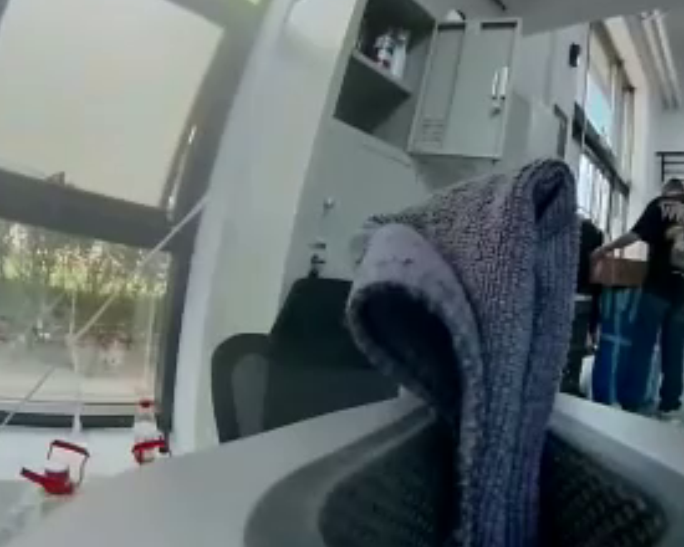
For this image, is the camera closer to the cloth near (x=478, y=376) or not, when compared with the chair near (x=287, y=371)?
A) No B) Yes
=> B)
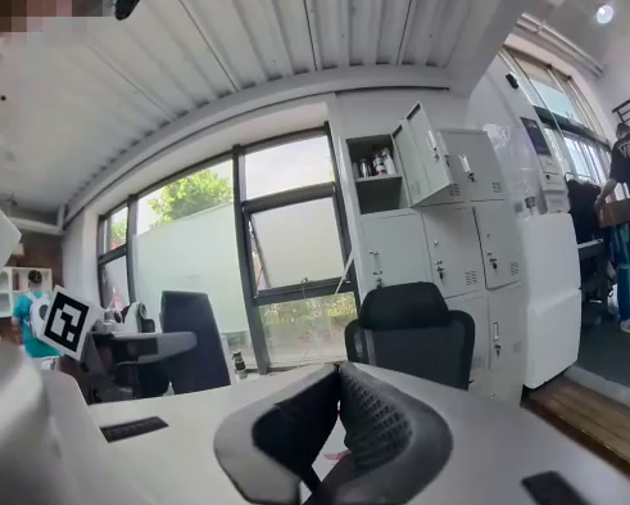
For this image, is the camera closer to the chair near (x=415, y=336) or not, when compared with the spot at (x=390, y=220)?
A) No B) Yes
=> B)
